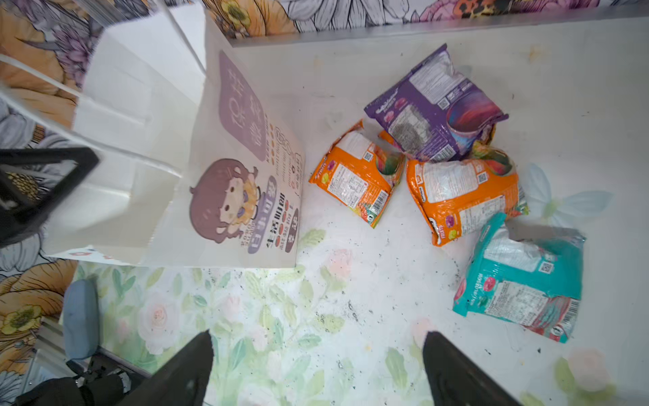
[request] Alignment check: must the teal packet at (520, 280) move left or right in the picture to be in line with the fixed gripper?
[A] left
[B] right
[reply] [A]
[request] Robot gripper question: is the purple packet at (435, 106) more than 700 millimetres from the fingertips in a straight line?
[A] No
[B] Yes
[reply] [A]
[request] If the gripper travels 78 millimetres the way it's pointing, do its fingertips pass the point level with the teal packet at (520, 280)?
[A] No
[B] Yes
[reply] [A]
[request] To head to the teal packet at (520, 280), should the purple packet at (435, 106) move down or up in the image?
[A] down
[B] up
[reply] [A]
